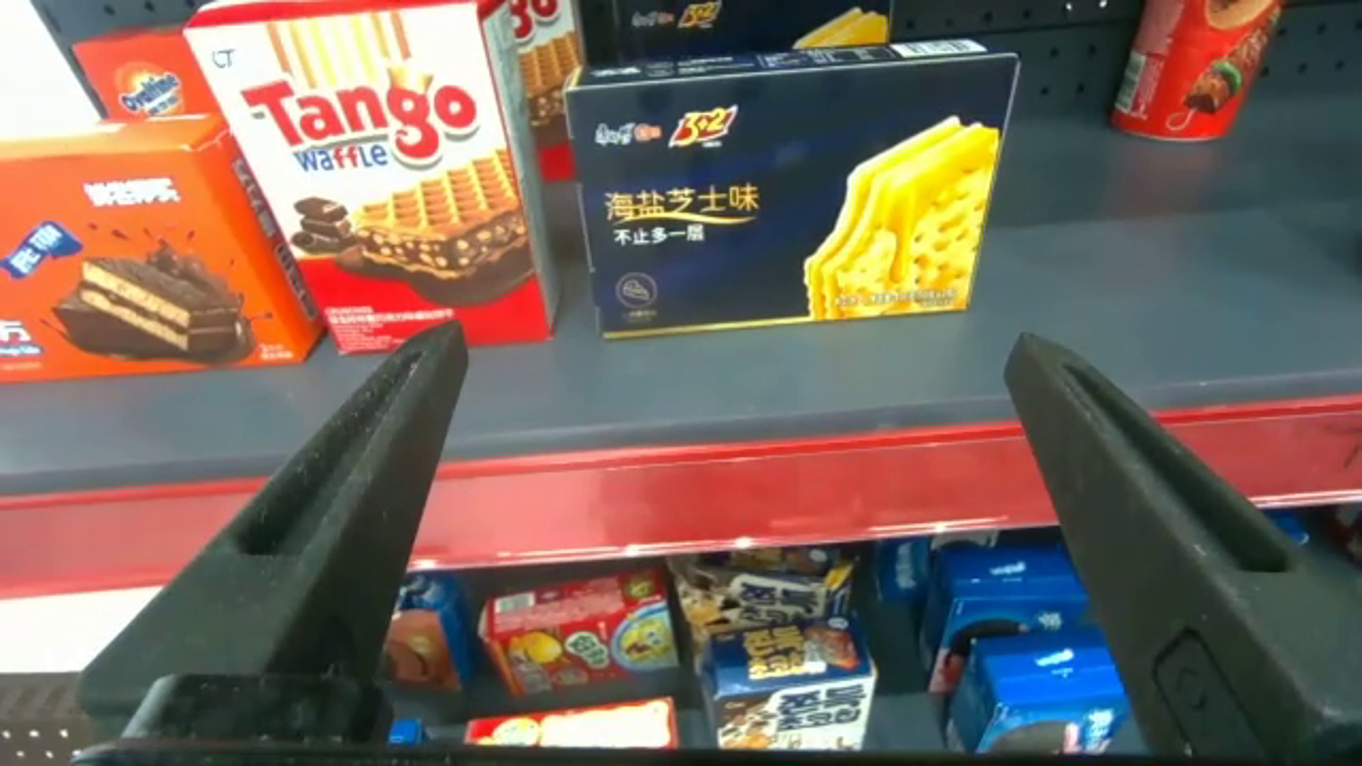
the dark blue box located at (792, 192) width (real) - 4 in
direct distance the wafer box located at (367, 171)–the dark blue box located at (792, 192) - 6 in
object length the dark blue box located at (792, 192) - 6 in
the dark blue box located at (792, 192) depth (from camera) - 10 in
